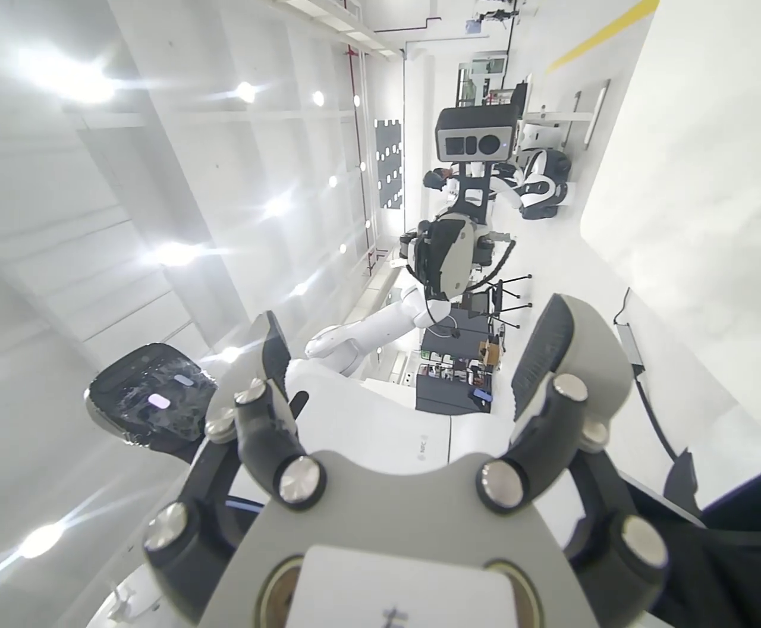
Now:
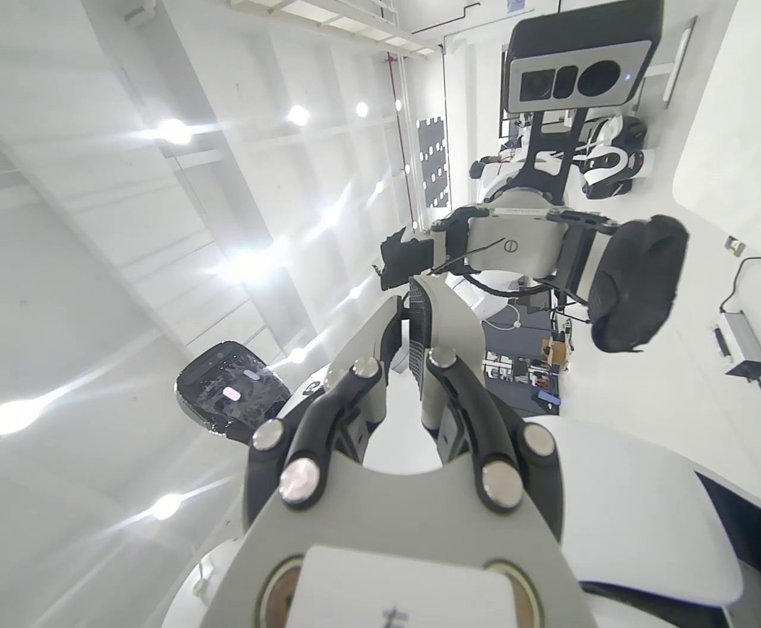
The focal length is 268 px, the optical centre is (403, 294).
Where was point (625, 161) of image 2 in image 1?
[553, 190]
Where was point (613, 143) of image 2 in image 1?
[545, 172]
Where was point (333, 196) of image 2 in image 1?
[282, 185]
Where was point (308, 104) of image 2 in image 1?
[257, 82]
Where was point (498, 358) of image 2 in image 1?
[441, 358]
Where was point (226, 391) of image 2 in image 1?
[152, 398]
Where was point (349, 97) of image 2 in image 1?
[305, 82]
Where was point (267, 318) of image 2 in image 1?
[194, 312]
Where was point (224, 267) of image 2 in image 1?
[141, 252]
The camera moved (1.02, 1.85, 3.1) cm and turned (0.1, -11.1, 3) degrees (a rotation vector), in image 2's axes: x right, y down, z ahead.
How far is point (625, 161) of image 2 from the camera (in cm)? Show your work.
In image 1: (553, 190)
Lens distortion: small
Without the rotation = (553, 190) rotated by (-0.1, 11.1, -3) degrees = (623, 166)
Parallax in y = 166 - 161 = 5 px, too small to triangulate
Depth ≈ 213.9 cm
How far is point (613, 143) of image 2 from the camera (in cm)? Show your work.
In image 1: (545, 172)
Lens distortion: small
Without the rotation = (545, 172) rotated by (-0.1, 11.1, -3) degrees = (612, 147)
Parallax in y = 147 - 143 = 4 px, too small to triangulate
Depth ≈ 228.1 cm
